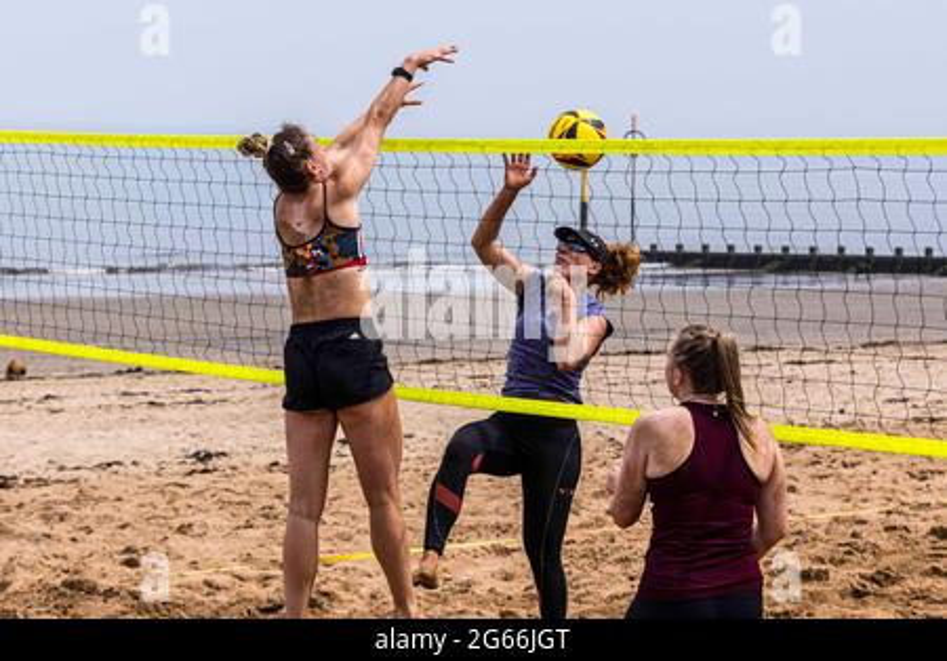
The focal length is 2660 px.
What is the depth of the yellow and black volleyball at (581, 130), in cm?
1090.5
